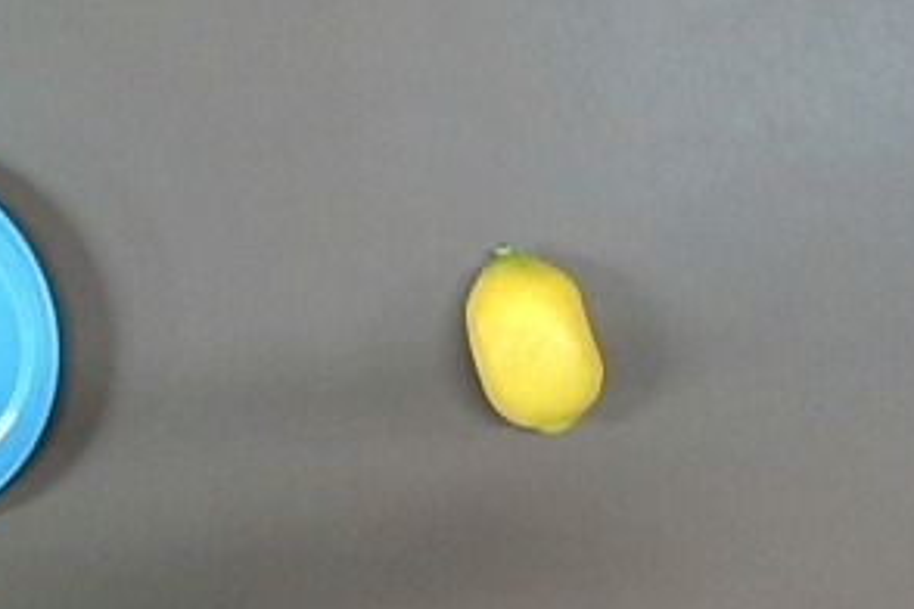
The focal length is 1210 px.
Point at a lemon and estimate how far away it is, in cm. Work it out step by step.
Pixel: (539, 371)
Endpoints: (502, 247), (560, 430)
Size in pixels = sqrt((560 - 502)^2 + (430 - 247)^2) = 192 px
Physical size: about 9.4 cm
Distance = focal length * physical size / size in pixels = 1210 * 9.4 / 192 = 59.2 cm
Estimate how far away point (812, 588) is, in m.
0.63
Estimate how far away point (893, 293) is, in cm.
60.7
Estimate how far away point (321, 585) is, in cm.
63.4
